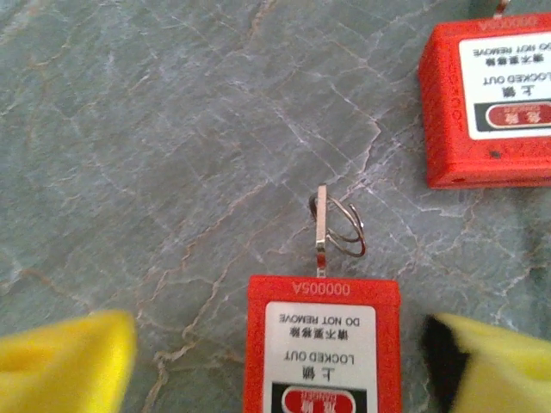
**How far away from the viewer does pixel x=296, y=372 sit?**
8.3 cm.

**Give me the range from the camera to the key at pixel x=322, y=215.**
10.9 cm.

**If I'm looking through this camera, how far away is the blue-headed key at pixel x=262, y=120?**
Blue-headed key not found.

